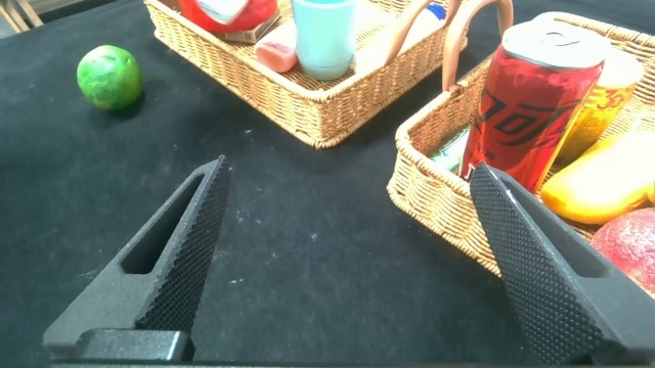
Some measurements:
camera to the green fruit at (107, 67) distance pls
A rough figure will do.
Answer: 15 in
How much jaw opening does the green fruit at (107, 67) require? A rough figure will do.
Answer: 3 in
